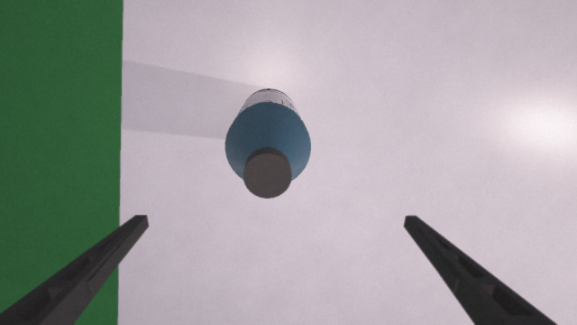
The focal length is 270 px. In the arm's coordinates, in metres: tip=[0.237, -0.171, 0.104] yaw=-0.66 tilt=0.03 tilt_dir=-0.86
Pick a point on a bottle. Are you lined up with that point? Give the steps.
Bottle: pixel (268, 133)
Spot straight below the gripper: (275, 166)
Error right in the image ≈ -0.005 m
Error up in the image ≈ 0.014 m
Image right, in the arm's axes = (cos(yaw), sin(yaw)) = (cos(-0.66), sin(-0.66)) = (0.790, -0.613)
Image up, in the arm's axes = (-sin(yaw), cos(yaw)) = (0.613, 0.790)
Move = error right * image right + error up * image up = -0.005 * (0.790, -0.613) + 0.014 * (0.613, 0.790) = (0.005, 0.014) m
Goal = tip + move = (0.237, -0.171) + (0.005, 0.014) = (0.242, -0.157) m
Distance to move = sqrt(0.005^2 + 0.014^2) = 0.015 m
Lined up (within 0.02 m)? 0.015 < 0.02, so yes
